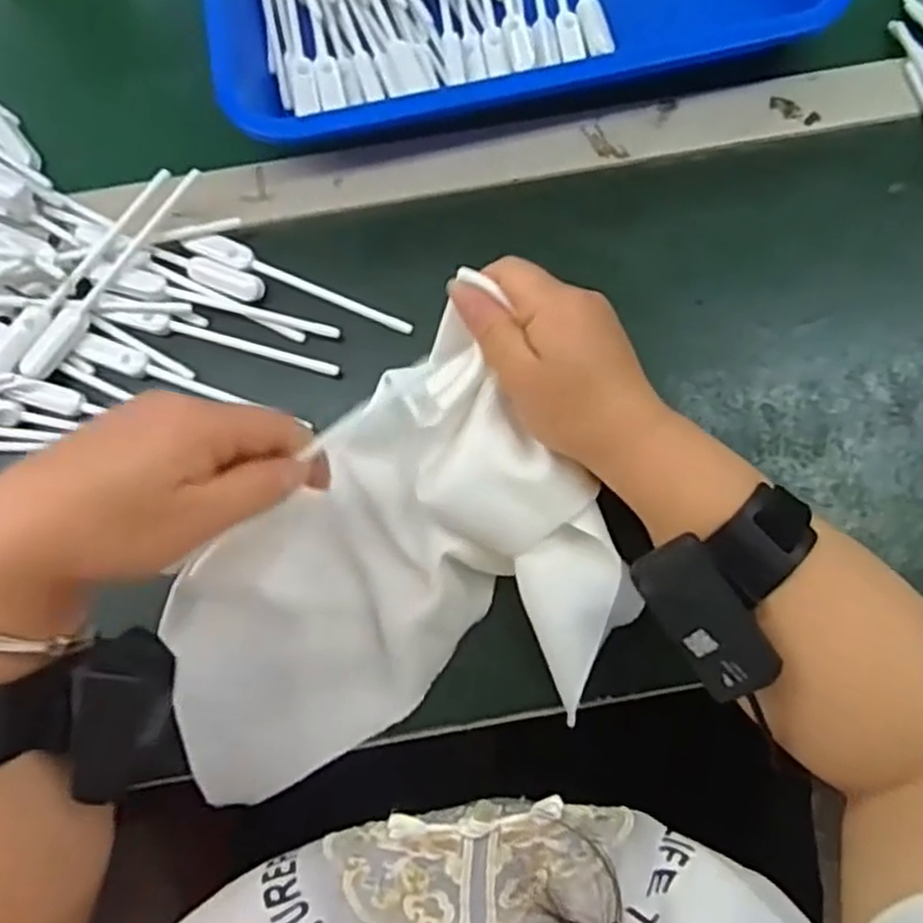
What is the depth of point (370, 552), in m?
0.346
